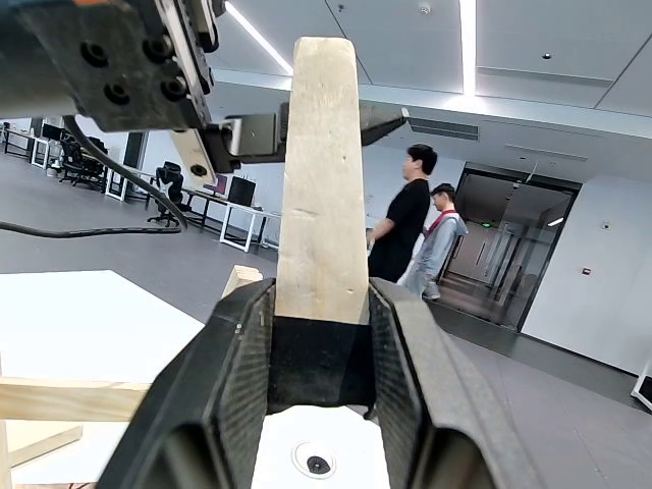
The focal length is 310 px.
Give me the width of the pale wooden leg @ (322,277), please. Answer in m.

~0.026 m.

